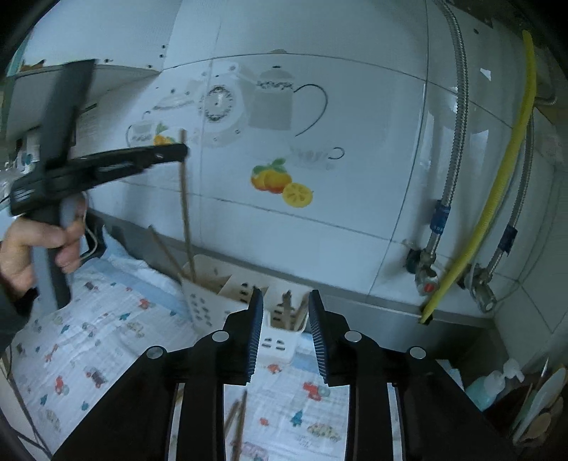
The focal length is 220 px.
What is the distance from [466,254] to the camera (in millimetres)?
247

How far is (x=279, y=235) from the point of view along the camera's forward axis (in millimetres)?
357

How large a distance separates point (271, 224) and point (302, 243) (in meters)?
0.058

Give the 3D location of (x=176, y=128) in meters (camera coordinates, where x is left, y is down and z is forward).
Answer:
(0.192, -0.204, 0.324)

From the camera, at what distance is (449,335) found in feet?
1.020

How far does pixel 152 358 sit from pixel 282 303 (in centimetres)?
26.5

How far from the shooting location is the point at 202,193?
36.6 centimetres

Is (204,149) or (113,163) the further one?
(204,149)

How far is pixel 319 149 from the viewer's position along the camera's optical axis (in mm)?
282

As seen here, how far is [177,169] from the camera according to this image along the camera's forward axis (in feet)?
1.179

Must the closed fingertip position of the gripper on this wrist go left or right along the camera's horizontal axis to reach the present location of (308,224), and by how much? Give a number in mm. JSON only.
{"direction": "right", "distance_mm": 39}

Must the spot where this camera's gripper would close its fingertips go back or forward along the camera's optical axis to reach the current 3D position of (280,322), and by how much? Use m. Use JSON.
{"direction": "forward", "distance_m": 0.163}

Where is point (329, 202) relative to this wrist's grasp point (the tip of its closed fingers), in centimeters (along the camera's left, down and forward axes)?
(-6.6, -9.3, 18.1)

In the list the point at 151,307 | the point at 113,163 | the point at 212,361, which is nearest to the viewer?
the point at 212,361

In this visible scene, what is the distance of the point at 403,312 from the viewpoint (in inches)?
12.71

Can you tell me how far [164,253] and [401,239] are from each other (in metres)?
0.465

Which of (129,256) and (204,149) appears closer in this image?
(204,149)

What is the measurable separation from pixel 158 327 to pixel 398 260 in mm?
447

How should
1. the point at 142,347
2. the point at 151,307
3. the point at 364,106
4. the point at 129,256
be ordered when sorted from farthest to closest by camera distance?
the point at 129,256
the point at 151,307
the point at 142,347
the point at 364,106

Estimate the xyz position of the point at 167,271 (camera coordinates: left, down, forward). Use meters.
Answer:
(0.266, 0.070, 0.451)

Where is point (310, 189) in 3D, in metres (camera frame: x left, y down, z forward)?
(-0.040, -0.075, 0.311)

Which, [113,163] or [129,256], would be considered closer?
[113,163]

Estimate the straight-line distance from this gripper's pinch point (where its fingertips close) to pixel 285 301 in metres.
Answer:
0.193

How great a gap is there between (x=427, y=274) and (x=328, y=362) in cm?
24.4

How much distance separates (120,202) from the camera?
448 mm

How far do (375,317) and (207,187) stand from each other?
371mm

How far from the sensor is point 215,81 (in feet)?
0.890
